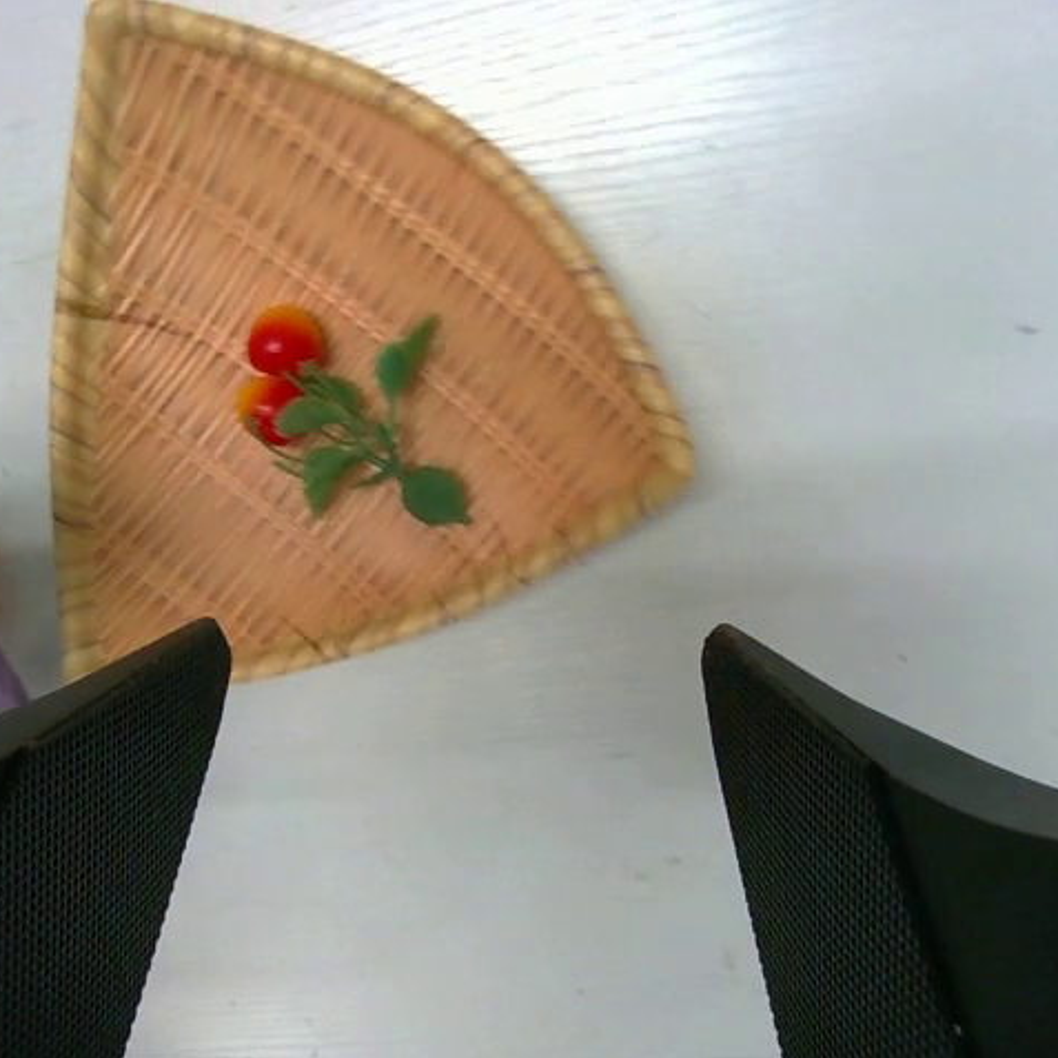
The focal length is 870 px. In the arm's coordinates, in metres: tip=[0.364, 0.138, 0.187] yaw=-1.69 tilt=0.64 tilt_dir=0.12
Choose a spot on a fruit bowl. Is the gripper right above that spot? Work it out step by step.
Fruit bowl: pixel (256, 174)
Spot straight below the gripper: (562, 477)
Offset right in the image ≈ -0.106 m
Offset up in the image ≈ 0.099 m
Image right, in the arm's axes = (cos(yaw), sin(yaw)) = (cos(-1.69), sin(-1.69)) = (-0.119, -0.993)
Image up, in the arm's axes = (-sin(yaw), cos(yaw)) = (0.993, -0.119)
Move = offset right × image right + offset up × image up = -0.106 × (-0.119, -0.993) + 0.099 × (0.993, -0.119) = (0.111, 0.093) m
Target = tip + move = (0.364, 0.138) + (0.111, 0.093) = (0.475, 0.231) m
Distance to move = √(0.111² + 0.093²) = 0.145 m
Lined up (within 0.02 m)? 0.145 ≥ 0.02, so no
